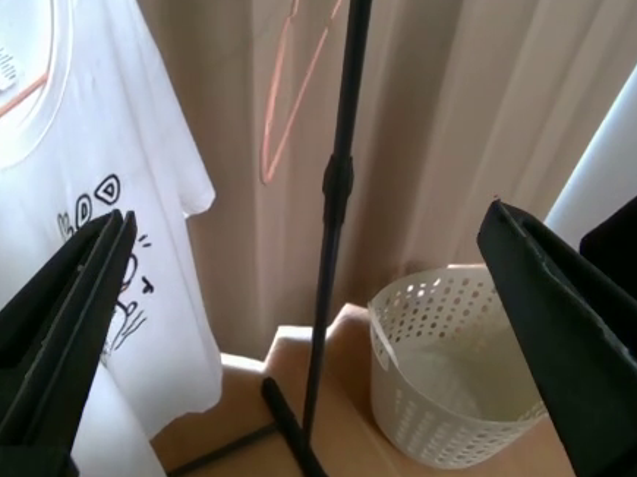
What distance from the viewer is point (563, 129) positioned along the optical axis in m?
1.264

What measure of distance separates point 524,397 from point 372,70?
32.07 inches

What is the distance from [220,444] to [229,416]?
7.5 centimetres

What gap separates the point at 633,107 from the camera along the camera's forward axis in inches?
50.37

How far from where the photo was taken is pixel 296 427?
1156 millimetres

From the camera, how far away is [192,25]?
2.082 feet

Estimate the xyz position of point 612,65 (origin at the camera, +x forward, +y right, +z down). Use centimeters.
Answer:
(117.8, 67.7, -40.2)

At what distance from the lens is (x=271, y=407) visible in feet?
3.946

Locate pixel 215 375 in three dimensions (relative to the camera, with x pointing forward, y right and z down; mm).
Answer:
(830, -181, 241)

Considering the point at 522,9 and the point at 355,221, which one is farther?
the point at 355,221

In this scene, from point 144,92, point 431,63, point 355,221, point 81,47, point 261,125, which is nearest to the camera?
point 81,47

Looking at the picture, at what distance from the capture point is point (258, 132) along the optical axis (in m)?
0.747

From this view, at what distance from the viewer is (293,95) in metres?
0.825

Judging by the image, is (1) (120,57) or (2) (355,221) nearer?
(1) (120,57)

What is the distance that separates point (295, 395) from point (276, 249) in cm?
44.8

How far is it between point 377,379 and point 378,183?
16.89 inches

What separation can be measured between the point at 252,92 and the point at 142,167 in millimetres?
232

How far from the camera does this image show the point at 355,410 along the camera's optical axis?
123.8cm

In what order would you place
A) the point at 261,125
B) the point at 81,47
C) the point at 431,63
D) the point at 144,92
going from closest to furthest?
1. the point at 81,47
2. the point at 144,92
3. the point at 261,125
4. the point at 431,63

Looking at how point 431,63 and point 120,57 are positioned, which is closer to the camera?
point 120,57

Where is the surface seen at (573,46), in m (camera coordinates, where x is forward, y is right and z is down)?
(1.051, 0.527, -0.401)

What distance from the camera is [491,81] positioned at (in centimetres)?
99.0

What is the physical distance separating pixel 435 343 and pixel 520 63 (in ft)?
2.389
